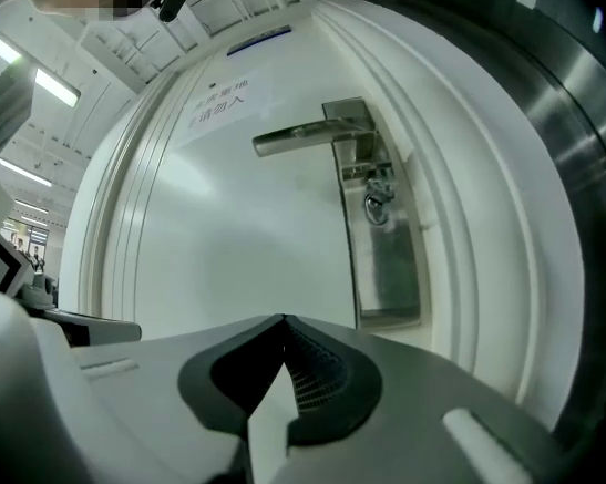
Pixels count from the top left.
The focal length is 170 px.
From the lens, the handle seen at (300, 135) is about 0.150 meters away.
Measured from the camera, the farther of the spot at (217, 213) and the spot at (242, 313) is the spot at (217, 213).
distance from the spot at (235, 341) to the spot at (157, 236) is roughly 0.327 meters
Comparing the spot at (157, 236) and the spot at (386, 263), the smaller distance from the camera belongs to the spot at (386, 263).
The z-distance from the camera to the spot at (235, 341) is 0.069 meters.
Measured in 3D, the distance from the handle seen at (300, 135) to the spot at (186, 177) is 0.264 meters.
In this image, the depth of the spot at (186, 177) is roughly 0.276 meters.
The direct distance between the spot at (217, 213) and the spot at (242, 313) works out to 0.152 meters.
